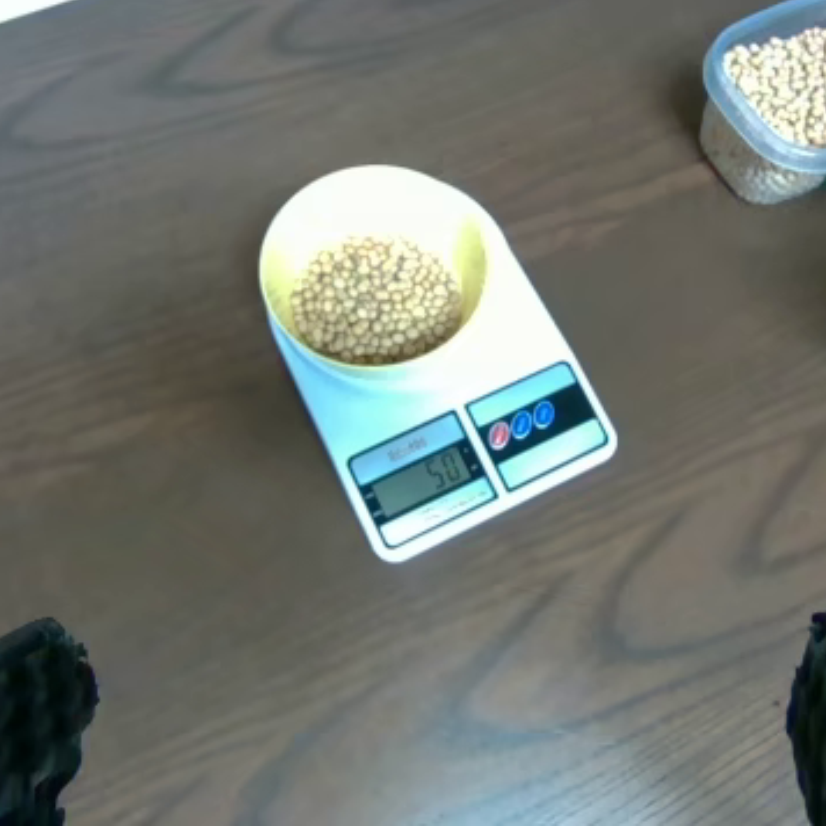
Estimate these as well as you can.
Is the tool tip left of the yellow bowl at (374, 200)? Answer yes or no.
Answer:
No.
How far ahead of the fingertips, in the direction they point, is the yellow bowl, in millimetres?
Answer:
Roughly 356 mm.
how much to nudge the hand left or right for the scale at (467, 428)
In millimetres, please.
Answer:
11 mm right.
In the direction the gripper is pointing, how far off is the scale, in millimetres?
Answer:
Roughly 306 mm.
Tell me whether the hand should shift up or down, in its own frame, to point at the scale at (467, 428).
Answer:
Down.
